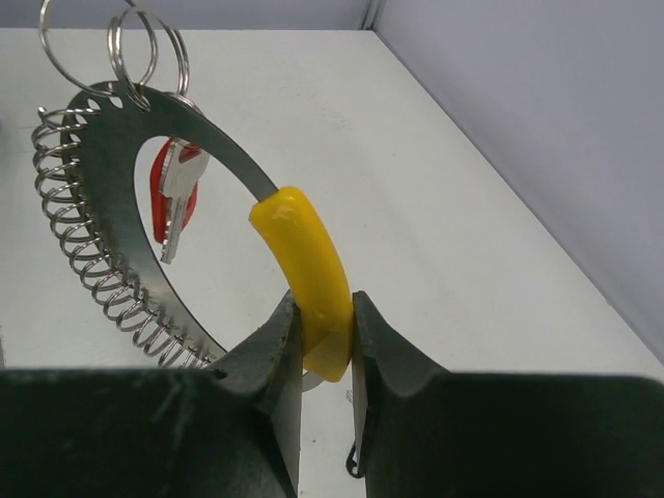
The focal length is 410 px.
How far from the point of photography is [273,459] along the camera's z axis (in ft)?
0.221

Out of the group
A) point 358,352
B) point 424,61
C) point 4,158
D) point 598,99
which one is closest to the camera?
point 358,352

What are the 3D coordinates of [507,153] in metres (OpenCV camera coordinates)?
(0.303, -0.172, 0.698)

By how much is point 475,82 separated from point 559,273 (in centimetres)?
36.6

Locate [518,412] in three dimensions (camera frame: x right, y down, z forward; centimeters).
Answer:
(1.5, 1.3, 3.2)

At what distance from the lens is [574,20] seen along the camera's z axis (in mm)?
559

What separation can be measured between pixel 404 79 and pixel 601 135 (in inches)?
14.55

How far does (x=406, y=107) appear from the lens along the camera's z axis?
73.1 cm

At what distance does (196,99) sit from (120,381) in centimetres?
62.5

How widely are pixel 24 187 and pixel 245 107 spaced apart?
0.304 m

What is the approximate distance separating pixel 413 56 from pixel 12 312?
0.793m

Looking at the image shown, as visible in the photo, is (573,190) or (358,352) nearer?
(358,352)

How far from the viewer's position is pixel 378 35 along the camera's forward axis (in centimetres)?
89.1

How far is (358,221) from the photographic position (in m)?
0.539

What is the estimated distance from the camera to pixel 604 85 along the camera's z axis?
1.799ft

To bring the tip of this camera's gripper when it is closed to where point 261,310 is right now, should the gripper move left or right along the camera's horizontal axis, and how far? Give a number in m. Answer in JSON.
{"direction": "left", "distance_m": 0.074}

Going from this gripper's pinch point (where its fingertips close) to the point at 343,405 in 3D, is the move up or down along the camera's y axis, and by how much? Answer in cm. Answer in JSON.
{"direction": "down", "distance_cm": 13.3}

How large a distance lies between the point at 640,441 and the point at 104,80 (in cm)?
67.4

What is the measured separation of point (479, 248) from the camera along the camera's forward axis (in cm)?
57.5

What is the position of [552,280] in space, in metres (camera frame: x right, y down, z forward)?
(0.317, 0.042, 0.581)

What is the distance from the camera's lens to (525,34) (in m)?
0.620

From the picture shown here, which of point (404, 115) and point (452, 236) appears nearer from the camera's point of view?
point (452, 236)

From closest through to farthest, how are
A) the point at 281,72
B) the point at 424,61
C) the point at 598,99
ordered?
the point at 598,99
the point at 281,72
the point at 424,61

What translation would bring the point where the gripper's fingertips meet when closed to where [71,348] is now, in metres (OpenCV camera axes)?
(-0.231, 0.068, 0.205)

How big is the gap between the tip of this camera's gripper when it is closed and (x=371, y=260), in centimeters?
36.1

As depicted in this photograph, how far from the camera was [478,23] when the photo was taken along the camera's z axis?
683mm

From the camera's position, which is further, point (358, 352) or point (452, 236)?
point (452, 236)
